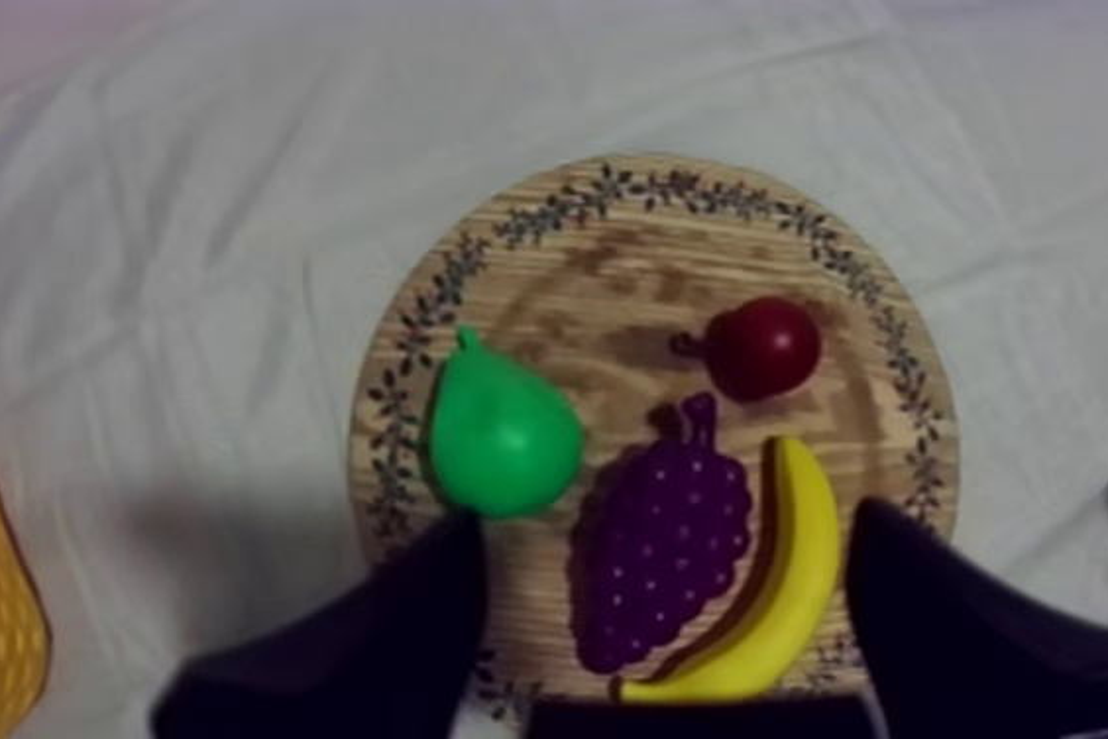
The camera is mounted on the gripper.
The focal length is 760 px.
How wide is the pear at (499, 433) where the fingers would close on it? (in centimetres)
The real-world width of the pear at (499, 433) is close to 7.1 centimetres.
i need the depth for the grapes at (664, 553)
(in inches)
The distance between the lens and the grapes at (664, 553) is 12.9 inches.
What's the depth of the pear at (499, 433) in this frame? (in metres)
The camera sees the pear at (499, 433) at a depth of 0.316 metres.
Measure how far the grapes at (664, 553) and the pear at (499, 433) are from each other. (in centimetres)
Going straight from the grapes at (664, 553) to the pear at (499, 433) covers 8.9 centimetres.
